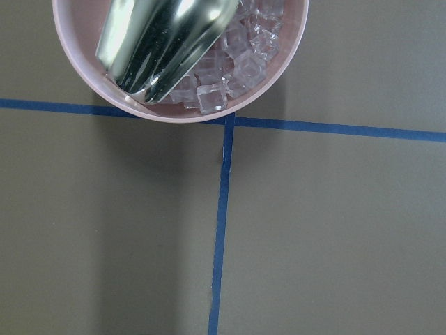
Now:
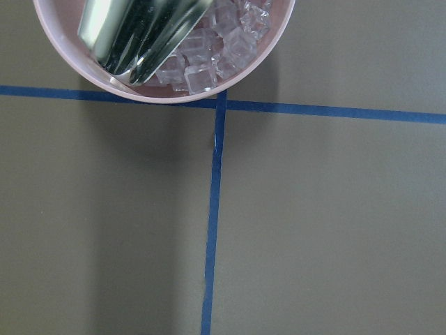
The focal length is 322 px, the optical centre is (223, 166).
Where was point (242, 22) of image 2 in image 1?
[252, 44]
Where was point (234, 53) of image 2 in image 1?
[244, 74]
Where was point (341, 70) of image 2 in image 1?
[345, 89]
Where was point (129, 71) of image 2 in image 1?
[144, 90]
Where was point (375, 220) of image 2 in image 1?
[378, 235]
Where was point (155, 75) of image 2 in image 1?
[169, 94]
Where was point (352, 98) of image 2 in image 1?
[357, 116]
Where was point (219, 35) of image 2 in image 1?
[229, 56]
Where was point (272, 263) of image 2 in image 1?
[277, 276]
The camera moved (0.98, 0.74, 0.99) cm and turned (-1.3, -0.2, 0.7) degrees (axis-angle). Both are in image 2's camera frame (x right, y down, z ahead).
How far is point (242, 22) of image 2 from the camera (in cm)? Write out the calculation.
Match in image 1: (252, 44)
Lens distortion: small
With the camera's turn undone = (252, 44) rotated by (1.3, 0.2, -0.7) degrees = (252, 35)
Parallax in y = 35 - 22 = 13 px
Pixels from centre = 35 - 166 = -131 px
Depth = (focal length * move down - pixels from centre * move ahead) / parallax = (322 * 0.74 - (-131) * 0.99) / 13 = (238.28 - (-129.69)) / 13 = 367.97 / 13 = 28.3 cm
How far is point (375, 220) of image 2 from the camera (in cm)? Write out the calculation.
Match in image 1: (378, 235)
Lens distortion: small
With the camera's turn undone = (378, 235) rotated by (1.3, 0.2, -0.7) degrees = (379, 226)
Parallax in y = 226 - 220 = 6 px, too small to triangulate
Depth by eye ≈ 33.8 cm
